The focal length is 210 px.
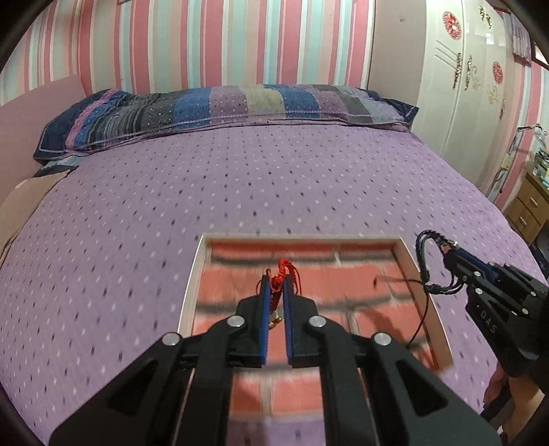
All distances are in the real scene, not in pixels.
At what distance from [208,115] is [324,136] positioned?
492mm

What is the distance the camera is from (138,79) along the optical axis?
99.7 cm

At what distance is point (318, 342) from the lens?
2.71 inches

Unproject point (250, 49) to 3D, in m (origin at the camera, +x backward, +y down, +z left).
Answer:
(-1.057, -1.187, 0.163)

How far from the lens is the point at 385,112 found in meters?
0.967

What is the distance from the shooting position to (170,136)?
74.6cm

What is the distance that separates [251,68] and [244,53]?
12.9 centimetres

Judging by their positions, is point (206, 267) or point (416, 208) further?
point (416, 208)

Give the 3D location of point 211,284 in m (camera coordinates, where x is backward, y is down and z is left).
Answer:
(-0.277, 0.083, 0.088)

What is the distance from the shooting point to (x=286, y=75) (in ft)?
4.020

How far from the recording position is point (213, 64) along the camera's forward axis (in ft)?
3.554

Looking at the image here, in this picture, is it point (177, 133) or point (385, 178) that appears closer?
point (385, 178)

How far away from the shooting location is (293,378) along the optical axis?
0.621 ft

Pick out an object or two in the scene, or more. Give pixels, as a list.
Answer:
- knotted red cord bracelet [280,274]

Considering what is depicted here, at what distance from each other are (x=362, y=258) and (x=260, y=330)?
0.294 m

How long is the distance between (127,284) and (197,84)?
1429mm

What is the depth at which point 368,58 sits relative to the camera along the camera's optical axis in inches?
45.05

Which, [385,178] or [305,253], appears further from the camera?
[385,178]
